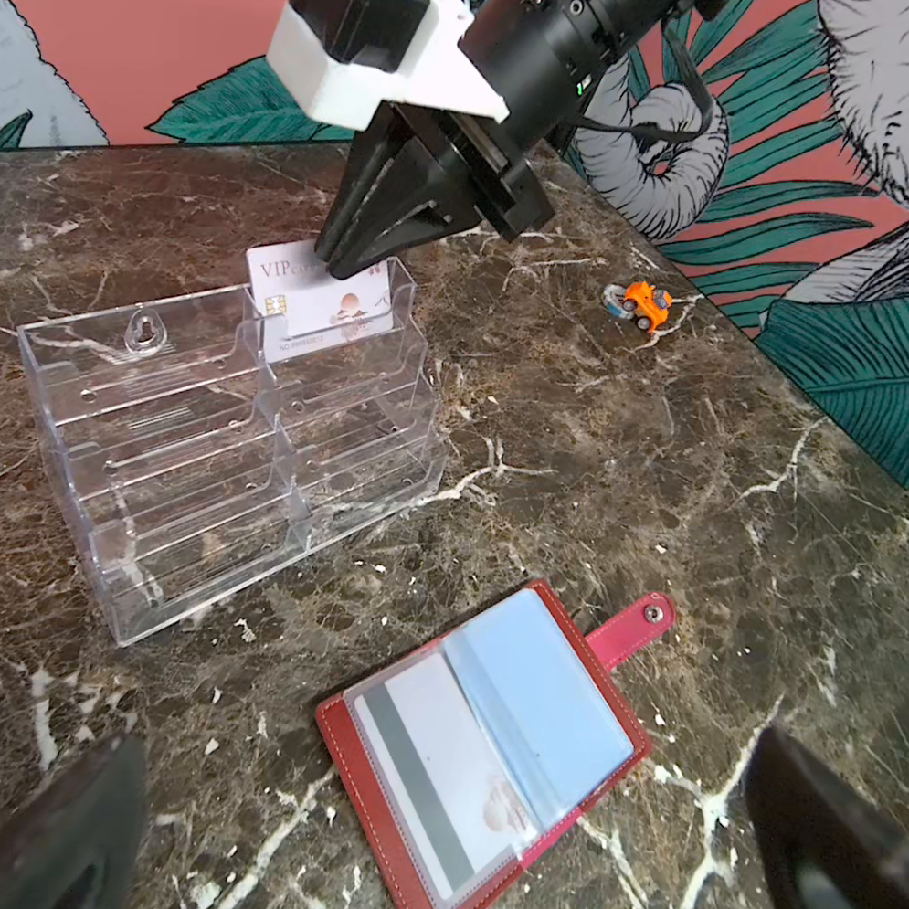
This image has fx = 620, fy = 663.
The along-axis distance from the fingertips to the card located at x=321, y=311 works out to 27 cm.
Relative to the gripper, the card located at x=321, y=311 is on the left.
